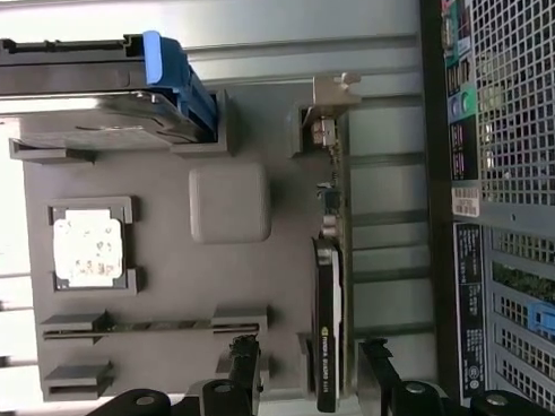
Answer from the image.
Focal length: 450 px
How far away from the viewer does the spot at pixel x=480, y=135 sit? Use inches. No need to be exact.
~10 in
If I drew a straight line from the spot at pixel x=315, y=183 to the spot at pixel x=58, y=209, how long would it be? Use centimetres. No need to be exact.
~17 cm
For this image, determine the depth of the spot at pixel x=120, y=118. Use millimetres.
~170 mm
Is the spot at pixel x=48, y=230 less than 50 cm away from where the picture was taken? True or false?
true
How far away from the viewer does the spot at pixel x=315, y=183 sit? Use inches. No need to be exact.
~12 in
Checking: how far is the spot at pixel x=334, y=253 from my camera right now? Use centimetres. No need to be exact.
~23 cm
